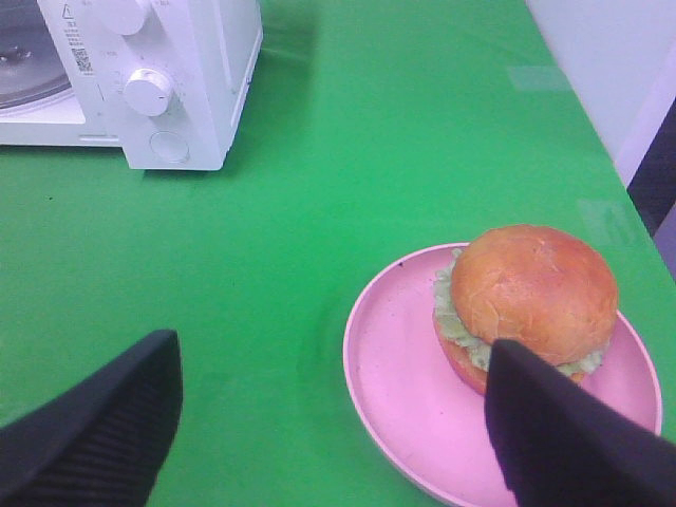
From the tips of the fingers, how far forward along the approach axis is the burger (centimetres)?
Roughly 15.3 centimetres.
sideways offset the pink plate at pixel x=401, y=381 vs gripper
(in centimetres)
Right 4.8 centimetres.
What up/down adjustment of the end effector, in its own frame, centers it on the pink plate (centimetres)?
Down 15.6 centimetres.
